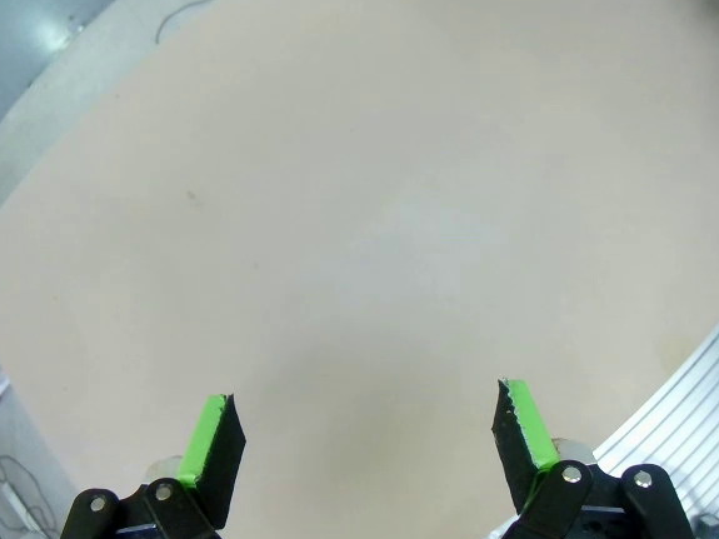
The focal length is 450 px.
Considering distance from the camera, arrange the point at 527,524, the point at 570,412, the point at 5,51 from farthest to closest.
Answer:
the point at 5,51
the point at 570,412
the point at 527,524

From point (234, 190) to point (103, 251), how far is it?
6.03 inches

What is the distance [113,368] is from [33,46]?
5.767 ft

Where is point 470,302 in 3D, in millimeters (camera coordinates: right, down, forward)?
(98, 28, 392)

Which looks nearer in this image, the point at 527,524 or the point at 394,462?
the point at 527,524

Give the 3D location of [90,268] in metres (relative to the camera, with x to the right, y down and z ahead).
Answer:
(-0.275, -0.003, 0.408)

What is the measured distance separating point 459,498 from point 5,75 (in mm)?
2103

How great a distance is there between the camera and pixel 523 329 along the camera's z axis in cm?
38.9

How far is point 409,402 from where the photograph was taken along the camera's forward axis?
15.38 inches

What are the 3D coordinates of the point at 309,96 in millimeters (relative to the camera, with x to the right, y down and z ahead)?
(-47, -163, 405)

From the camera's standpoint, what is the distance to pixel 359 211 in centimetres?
39.9

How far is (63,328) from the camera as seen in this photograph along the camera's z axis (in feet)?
1.335

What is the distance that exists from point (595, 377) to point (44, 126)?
5.846 ft

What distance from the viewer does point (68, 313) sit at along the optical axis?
0.407 m

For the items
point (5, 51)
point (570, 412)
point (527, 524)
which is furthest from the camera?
point (5, 51)

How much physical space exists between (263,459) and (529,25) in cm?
50.6

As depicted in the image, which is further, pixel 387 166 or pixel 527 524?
pixel 387 166

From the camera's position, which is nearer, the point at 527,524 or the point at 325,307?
the point at 527,524

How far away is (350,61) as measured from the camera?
405 millimetres

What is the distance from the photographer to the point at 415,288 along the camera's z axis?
39.4 cm

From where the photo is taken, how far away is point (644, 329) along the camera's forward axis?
384 mm

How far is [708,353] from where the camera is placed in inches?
20.11

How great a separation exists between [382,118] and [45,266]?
0.386m
